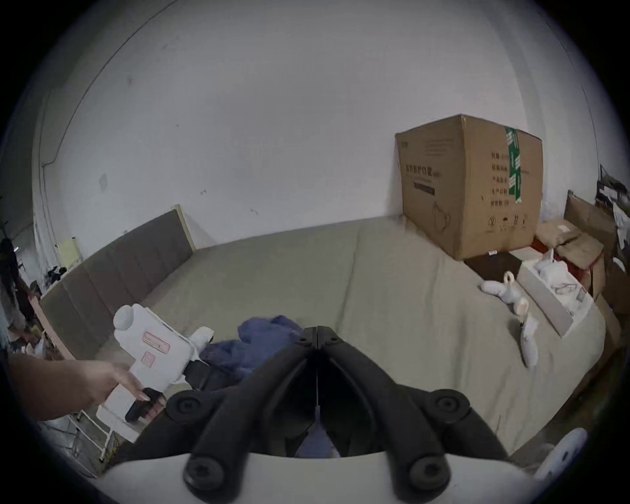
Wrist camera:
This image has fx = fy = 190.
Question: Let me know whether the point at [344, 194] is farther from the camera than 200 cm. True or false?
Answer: false

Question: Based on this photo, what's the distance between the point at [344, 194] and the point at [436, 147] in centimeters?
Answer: 59.8

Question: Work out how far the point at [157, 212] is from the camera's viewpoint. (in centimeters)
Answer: 114.8

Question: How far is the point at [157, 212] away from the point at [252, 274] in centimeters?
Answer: 118.8

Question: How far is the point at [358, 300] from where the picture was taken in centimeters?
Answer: 48.8

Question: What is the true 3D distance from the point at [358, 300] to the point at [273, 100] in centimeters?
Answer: 110.1

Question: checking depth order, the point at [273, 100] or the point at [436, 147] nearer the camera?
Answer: point at [436, 147]

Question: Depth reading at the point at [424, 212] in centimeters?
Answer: 76.8

